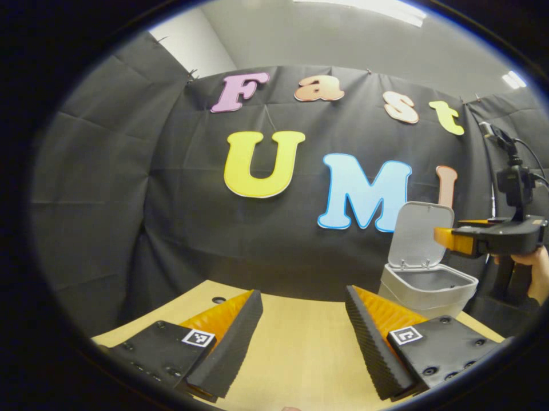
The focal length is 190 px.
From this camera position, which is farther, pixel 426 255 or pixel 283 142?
pixel 283 142

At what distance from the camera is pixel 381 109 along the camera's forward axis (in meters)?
0.656

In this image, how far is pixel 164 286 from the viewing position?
85.6cm

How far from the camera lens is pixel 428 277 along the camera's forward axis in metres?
0.367

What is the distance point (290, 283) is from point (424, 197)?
28.79 inches

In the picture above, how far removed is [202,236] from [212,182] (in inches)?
11.07

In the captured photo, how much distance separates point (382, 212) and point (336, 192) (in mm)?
209

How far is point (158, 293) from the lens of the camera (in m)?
0.826

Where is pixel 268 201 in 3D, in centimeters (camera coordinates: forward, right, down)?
(74.1, -2.5, -1.7)

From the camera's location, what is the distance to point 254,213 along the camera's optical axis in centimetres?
75.0

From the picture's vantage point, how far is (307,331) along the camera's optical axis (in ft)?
1.497

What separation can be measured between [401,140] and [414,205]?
445 mm

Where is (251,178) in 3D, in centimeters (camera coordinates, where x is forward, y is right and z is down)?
(75.9, -9.9, -12.9)

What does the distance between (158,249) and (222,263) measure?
42.6cm

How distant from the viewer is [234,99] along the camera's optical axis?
2.742 feet

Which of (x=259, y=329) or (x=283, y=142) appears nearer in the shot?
(x=259, y=329)

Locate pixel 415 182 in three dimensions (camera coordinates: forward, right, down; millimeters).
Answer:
(610, 598, -118)

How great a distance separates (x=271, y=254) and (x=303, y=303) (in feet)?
0.916

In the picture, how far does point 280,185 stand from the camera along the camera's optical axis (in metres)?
0.737

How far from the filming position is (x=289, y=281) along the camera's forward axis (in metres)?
0.718

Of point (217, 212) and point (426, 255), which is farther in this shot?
point (217, 212)
